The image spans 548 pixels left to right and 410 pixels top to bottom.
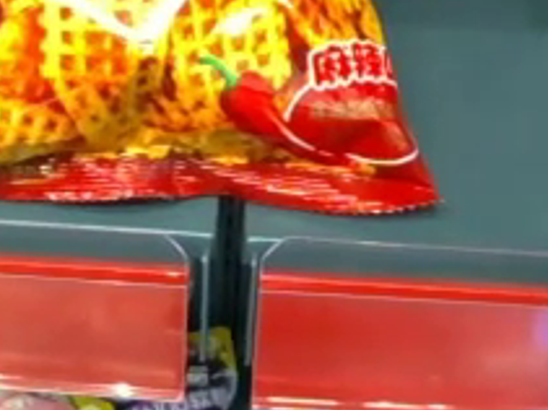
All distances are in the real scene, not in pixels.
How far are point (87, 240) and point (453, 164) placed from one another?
11.1cm

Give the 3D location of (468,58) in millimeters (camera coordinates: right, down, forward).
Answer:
(65, -48, 303)

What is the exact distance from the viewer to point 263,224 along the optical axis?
236 mm

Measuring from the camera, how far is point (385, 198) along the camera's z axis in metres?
0.240

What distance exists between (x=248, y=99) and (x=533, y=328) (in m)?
0.096

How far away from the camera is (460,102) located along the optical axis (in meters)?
0.285

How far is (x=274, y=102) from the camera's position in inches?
8.66

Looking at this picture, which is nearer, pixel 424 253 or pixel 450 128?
pixel 424 253

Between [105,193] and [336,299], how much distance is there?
0.068 m

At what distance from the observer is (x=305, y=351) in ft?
0.753

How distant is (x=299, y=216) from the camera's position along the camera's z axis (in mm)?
239

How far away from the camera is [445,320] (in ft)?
0.752

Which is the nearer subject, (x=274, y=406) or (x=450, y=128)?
(x=274, y=406)

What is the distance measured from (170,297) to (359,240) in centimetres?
5.3

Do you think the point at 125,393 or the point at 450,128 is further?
the point at 450,128

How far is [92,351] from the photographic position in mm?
230

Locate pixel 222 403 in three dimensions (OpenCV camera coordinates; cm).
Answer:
(-3.9, 14.8, 61.8)

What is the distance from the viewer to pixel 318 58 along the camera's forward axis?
0.221 metres

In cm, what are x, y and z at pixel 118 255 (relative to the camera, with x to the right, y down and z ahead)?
(-4.3, 1.4, 23.1)

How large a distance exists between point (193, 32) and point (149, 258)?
0.062 metres

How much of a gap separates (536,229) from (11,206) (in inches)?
5.72
